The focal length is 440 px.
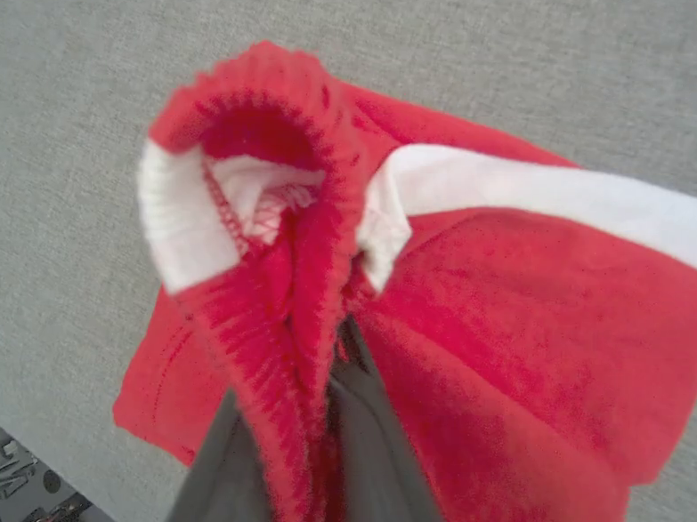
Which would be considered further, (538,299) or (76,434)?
(76,434)

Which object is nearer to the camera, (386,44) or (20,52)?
(386,44)

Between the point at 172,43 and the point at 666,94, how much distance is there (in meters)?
0.184

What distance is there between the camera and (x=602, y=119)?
148 mm

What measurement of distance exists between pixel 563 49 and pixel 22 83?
24.2 centimetres

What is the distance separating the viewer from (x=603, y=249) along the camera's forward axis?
0.448 feet

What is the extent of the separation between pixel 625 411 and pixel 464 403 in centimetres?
4.6

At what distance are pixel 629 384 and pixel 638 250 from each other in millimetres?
39

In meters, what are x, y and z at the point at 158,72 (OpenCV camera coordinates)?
(-0.083, -0.083, 0.184)

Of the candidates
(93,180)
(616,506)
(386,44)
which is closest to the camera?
(616,506)

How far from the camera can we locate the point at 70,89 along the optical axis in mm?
195

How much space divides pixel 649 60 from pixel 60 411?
274 mm

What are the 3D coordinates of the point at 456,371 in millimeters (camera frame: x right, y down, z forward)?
(32, 33, 134)

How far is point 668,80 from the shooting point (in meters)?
0.146

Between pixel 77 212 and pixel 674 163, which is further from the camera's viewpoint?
pixel 77 212

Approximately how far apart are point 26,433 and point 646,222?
0.908ft

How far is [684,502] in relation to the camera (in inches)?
5.42

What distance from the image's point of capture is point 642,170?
14.5cm

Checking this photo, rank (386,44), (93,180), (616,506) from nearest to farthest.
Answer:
(616,506), (386,44), (93,180)

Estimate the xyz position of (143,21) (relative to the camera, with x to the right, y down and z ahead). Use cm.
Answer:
(-9.2, -10.9, 18.8)

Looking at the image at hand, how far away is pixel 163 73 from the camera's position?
0.183 m

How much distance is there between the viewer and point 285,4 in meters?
0.174

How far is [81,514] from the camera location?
439 millimetres
